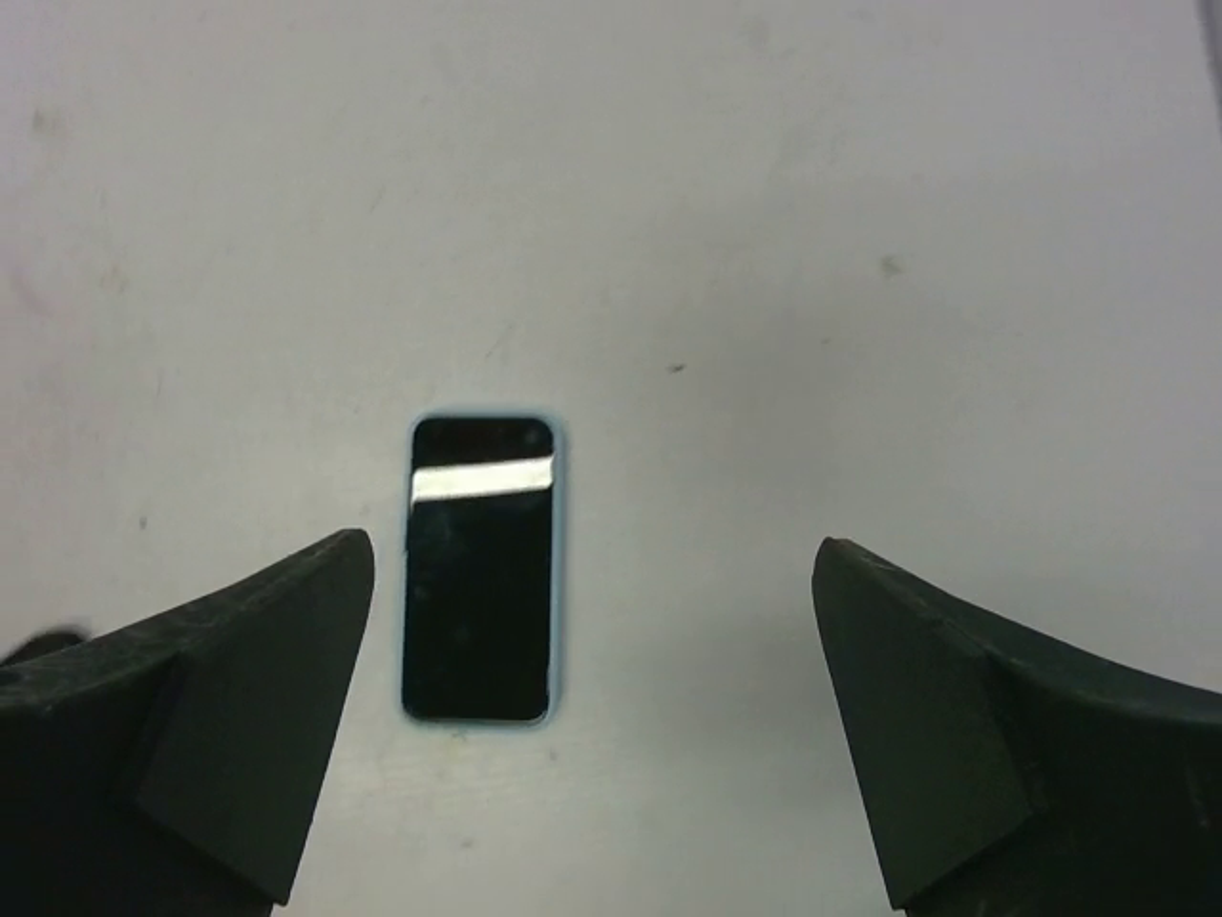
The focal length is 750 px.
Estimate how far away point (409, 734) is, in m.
0.357
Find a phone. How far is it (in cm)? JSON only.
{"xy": [482, 610], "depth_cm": 35.4}
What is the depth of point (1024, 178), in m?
0.381
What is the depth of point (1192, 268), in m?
0.375
